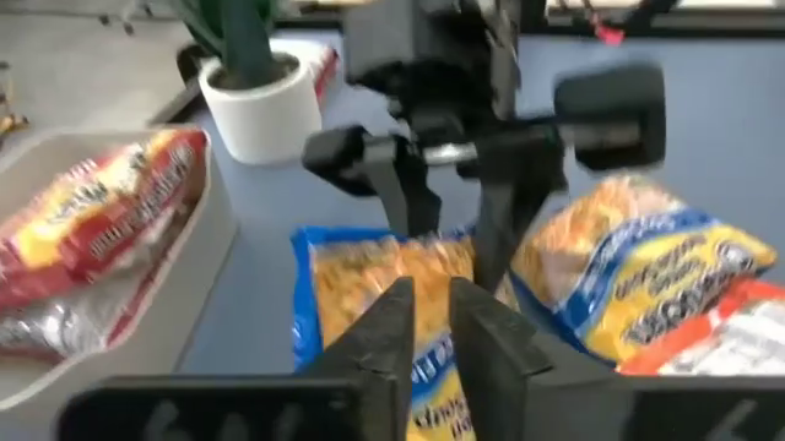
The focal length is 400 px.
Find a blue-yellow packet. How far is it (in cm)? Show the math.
Pixel: (633, 259)
Endpoints: (592, 192), (679, 323)
Span in the image = √((679 − 592)² + (323 − 192)²) = 157 px
Actual span ≈ 9.8 cm
Depth = focal length × actual span / span in the image = 400 × 9.8 / 157 = 25.0 cm
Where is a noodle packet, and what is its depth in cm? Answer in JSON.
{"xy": [726, 342], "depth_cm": 19.9}
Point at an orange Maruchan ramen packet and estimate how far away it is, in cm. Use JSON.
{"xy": [71, 238], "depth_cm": 19.9}
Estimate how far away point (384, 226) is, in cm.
31.6
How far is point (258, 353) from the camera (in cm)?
24.9
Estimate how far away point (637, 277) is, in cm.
23.2
